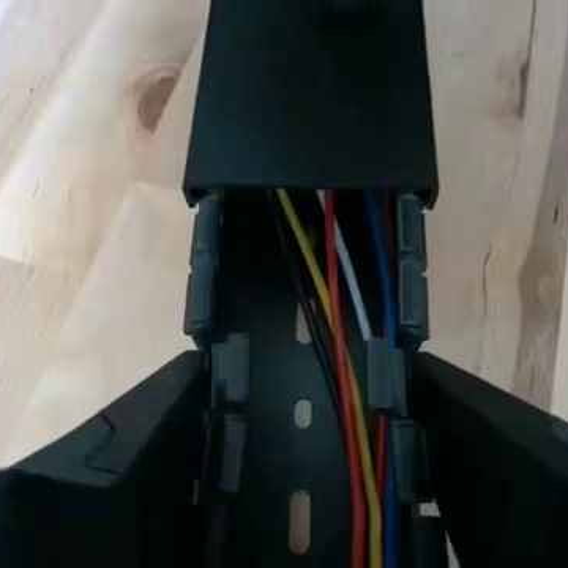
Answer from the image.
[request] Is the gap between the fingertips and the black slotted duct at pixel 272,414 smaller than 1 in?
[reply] yep
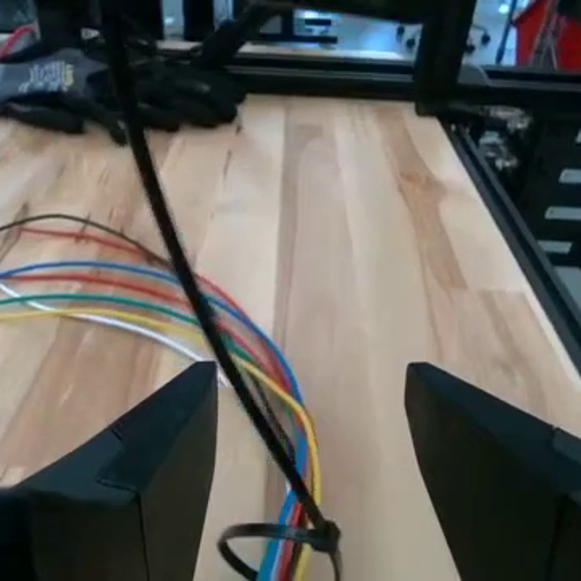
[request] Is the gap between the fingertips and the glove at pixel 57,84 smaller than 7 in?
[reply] nope
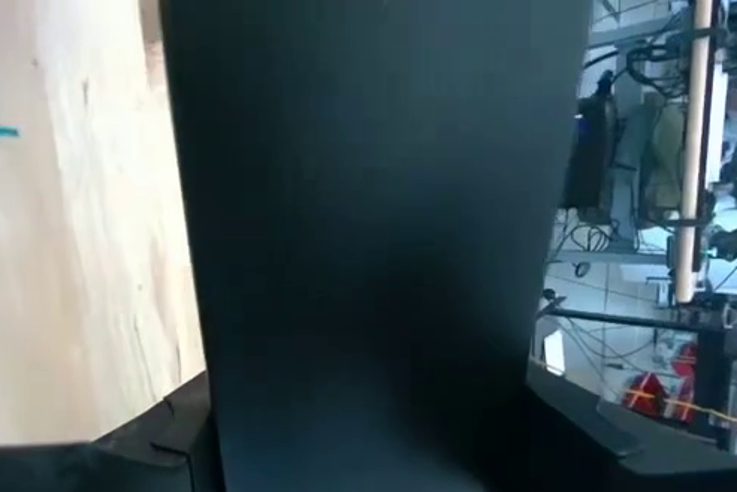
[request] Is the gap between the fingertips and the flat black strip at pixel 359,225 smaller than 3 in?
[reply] yep
